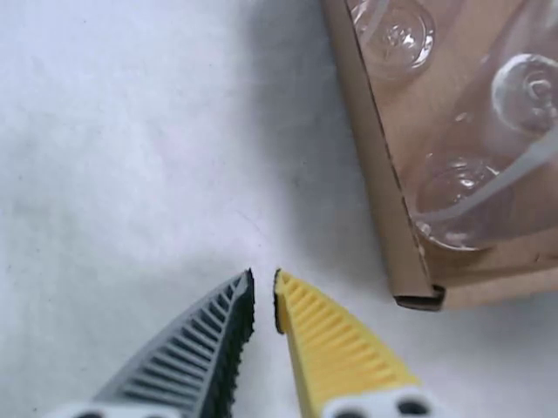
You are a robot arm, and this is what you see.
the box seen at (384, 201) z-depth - 139mm.
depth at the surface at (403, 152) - 166mm.
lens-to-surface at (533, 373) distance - 150mm.
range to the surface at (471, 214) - 160mm.
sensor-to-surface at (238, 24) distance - 185mm.
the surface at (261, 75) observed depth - 179mm.
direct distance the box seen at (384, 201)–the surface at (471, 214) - 45mm.
